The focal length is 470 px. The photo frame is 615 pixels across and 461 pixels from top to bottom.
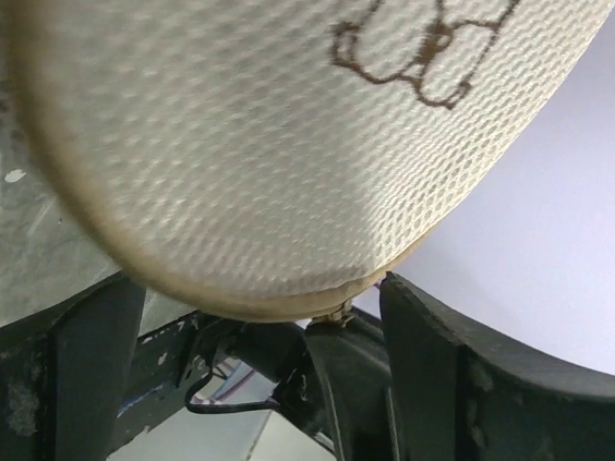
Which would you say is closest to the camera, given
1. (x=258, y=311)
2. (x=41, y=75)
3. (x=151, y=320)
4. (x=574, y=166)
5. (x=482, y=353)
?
(x=41, y=75)

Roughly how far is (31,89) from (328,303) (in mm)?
104

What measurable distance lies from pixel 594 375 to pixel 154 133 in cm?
7.8

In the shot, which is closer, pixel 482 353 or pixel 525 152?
pixel 482 353

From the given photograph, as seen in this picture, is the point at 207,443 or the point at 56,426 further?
the point at 207,443

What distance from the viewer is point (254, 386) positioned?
1.701ft

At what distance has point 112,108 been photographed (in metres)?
0.068

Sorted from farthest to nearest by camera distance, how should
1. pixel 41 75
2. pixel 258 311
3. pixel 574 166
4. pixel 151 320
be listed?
1. pixel 574 166
2. pixel 151 320
3. pixel 258 311
4. pixel 41 75

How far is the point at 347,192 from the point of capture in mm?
116

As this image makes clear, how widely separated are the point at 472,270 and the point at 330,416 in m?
0.531

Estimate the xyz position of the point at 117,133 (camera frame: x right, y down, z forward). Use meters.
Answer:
(-0.030, -0.015, 0.071)

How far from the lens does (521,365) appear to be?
0.077 metres

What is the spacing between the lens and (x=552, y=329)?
0.633 metres

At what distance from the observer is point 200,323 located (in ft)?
1.323

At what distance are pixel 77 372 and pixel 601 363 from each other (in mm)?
680

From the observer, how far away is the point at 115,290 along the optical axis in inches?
4.74

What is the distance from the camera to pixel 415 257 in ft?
2.285

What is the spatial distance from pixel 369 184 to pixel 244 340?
0.377 meters

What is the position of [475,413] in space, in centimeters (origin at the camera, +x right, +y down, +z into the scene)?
(2.7, 2.9, 7.7)

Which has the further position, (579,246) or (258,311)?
(579,246)

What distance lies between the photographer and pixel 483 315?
66.7 cm

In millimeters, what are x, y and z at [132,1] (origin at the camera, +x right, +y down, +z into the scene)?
(-23, -31, 61)

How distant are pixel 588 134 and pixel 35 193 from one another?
606 mm
